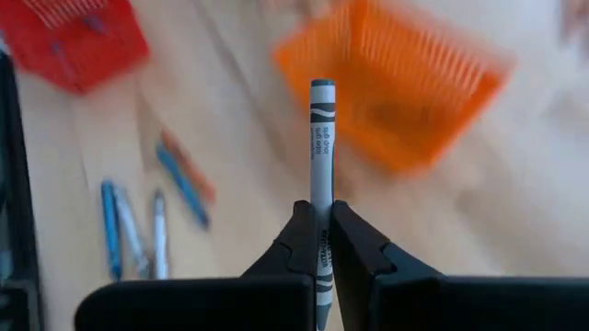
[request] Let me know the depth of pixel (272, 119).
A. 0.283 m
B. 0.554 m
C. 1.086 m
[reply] A. 0.283 m
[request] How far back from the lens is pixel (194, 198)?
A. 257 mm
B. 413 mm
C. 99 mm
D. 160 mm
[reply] A. 257 mm
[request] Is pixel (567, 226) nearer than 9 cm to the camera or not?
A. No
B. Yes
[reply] A. No
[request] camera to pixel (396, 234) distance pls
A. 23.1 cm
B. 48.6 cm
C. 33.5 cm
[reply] A. 23.1 cm
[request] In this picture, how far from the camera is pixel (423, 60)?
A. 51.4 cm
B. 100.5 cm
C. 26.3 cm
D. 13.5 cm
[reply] C. 26.3 cm
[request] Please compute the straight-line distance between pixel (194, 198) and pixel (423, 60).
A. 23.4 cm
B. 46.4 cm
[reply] A. 23.4 cm
